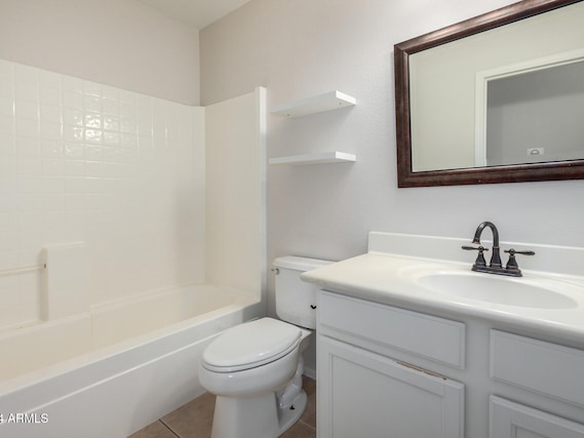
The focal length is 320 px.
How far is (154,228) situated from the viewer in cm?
232

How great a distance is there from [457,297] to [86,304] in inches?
80.1

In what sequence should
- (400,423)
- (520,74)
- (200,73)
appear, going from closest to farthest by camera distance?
(400,423)
(520,74)
(200,73)

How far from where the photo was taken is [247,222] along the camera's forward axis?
2189 millimetres

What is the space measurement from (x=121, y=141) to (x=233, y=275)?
1174mm

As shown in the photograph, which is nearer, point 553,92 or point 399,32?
point 553,92

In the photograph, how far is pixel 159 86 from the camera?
7.81 feet

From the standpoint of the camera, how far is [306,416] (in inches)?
62.9

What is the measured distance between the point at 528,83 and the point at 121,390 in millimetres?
2090

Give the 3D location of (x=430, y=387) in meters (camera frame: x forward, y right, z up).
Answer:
(0.89, 0.40, -0.48)

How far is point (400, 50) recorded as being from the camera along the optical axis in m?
1.43

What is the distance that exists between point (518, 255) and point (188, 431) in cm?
164

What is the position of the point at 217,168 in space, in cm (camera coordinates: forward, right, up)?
(242, -57, 38)

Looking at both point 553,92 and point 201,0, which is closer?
point 553,92

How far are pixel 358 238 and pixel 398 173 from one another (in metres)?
0.39

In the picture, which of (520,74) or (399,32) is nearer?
(520,74)

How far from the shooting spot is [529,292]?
3.40 ft

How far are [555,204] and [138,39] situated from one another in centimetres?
262

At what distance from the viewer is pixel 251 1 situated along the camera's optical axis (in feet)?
7.07

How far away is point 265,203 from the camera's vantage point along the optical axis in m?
2.12

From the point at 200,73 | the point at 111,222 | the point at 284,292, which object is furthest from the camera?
the point at 200,73

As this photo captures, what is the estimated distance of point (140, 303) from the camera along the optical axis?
7.12ft

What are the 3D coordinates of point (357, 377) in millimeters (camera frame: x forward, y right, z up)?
(1049, 221, -532)
